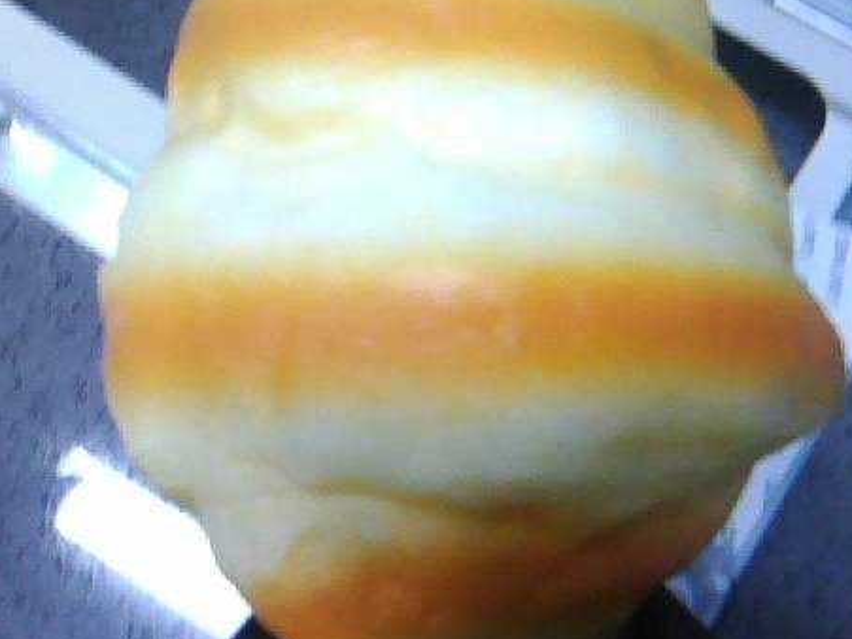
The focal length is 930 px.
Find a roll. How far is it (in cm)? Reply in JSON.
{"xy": [471, 371], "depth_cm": 7.9}
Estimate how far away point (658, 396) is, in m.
0.080
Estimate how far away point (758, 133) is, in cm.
9.5
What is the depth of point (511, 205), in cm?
8.1
